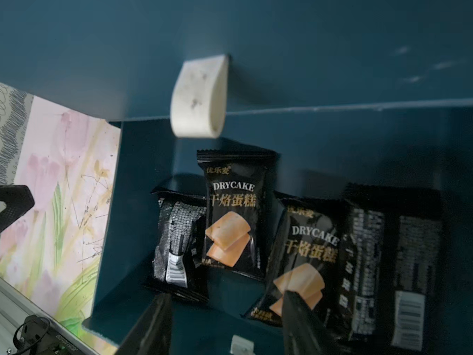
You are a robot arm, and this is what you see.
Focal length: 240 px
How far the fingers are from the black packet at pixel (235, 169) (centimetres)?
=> 8 cm.
